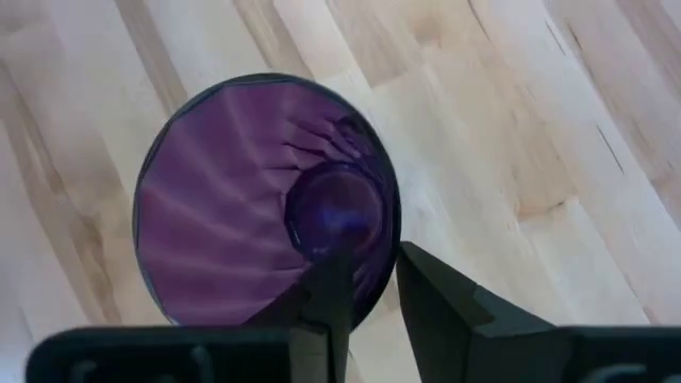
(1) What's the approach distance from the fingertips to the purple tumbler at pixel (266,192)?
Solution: 1.3 centimeters
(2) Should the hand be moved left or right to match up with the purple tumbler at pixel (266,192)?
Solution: left
